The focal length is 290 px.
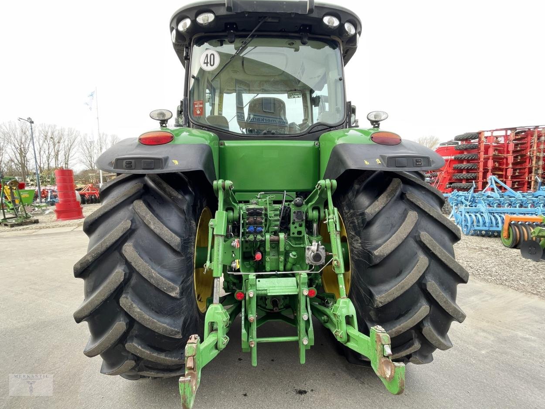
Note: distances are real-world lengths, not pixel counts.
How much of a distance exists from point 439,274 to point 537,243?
15.5 feet

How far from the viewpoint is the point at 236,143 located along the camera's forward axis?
2.18 meters

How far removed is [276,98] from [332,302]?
64.1 inches

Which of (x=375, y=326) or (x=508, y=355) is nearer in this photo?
(x=375, y=326)

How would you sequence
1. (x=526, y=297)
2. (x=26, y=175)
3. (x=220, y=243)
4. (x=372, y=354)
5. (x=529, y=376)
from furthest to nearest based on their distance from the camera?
(x=26, y=175) → (x=526, y=297) → (x=529, y=376) → (x=220, y=243) → (x=372, y=354)

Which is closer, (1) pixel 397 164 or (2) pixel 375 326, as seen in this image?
(2) pixel 375 326

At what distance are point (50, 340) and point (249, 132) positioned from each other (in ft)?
8.27

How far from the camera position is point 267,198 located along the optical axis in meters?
1.99

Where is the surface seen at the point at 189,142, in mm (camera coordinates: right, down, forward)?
(-488, -364, 1734)

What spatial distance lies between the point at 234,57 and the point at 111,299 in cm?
191

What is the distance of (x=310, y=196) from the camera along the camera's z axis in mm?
1962

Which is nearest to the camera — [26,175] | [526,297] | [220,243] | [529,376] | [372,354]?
[372,354]

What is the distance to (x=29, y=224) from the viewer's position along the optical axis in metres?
10.4

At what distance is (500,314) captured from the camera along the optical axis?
9.84ft

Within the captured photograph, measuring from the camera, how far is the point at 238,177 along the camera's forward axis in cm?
219

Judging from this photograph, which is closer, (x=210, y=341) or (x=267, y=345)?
(x=210, y=341)

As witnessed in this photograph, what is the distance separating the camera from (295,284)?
1.67m

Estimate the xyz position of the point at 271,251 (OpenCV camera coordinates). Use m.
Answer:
(0.00, 0.30, 1.90)

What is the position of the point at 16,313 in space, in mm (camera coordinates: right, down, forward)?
(-2781, 1185, 3207)

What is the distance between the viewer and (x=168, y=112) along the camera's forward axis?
2033 millimetres

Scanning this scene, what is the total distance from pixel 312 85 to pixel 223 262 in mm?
1630

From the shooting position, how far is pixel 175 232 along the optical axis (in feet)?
5.10

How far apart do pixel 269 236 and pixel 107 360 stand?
1.06 meters
